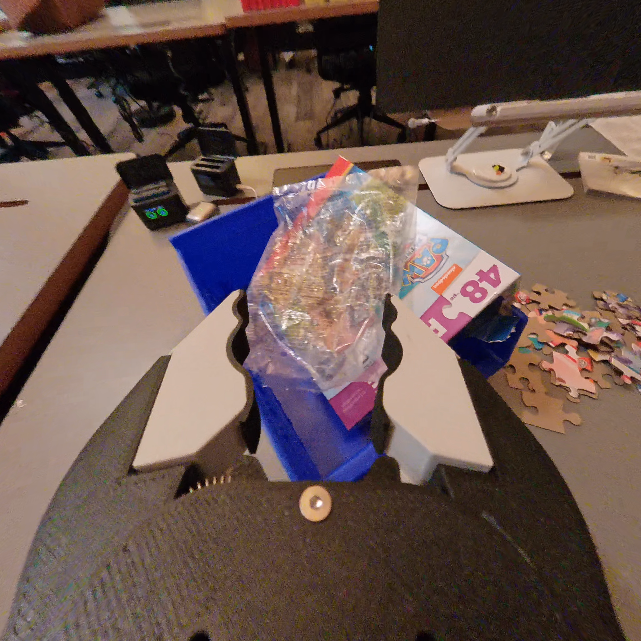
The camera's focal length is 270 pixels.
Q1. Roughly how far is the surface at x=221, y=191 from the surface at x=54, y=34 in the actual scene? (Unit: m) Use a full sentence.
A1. The actual distance between the surface at x=221, y=191 and the surface at x=54, y=34 is close to 1.725 meters.

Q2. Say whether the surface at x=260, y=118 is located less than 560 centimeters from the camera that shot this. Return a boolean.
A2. True

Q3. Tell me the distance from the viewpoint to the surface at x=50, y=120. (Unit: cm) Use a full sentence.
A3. The z-distance from the camera to the surface at x=50, y=120 is 168.6 centimeters.

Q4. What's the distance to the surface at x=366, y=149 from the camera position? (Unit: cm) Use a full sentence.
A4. The distance from the camera to the surface at x=366, y=149 is 57.8 centimeters.

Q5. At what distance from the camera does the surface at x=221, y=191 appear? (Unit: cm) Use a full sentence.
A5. The distance between the lens and the surface at x=221, y=191 is 50.4 centimeters.

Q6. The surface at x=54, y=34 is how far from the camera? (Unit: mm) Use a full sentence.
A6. From the lens, the surface at x=54, y=34 is about 1272 millimeters away.

